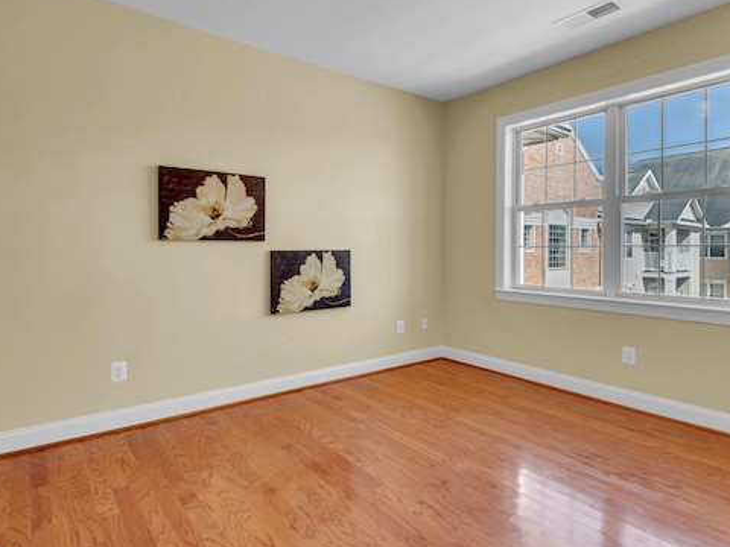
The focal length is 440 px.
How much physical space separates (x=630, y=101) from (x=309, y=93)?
2.48 meters

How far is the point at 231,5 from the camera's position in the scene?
8.98 ft

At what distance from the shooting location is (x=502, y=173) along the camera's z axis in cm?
402

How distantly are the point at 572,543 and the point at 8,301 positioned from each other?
120 inches

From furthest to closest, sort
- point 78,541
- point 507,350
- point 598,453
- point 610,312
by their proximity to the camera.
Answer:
point 507,350
point 610,312
point 598,453
point 78,541

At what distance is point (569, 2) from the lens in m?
2.60

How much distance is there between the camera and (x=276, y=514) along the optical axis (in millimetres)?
2009

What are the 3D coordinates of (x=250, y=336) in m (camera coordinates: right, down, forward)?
(-0.87, 0.48, 3.43)

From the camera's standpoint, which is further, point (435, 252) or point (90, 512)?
point (435, 252)

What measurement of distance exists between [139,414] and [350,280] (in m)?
1.88

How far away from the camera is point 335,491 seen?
85.9 inches

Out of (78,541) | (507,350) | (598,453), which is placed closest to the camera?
(78,541)

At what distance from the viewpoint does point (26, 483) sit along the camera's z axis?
227 centimetres

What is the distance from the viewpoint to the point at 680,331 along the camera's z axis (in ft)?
9.65

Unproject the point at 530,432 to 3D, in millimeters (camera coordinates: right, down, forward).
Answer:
(1055, 1007, 2825)

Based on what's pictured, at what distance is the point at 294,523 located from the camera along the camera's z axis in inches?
76.4

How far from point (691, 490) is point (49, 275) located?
11.8ft

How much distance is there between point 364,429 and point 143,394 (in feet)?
4.83

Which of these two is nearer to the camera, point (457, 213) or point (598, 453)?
point (598, 453)

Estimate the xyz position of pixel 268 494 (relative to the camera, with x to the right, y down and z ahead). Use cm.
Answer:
(-45, 105, 217)

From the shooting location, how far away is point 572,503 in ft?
6.67

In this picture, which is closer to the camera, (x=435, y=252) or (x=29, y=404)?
(x=29, y=404)

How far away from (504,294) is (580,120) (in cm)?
161
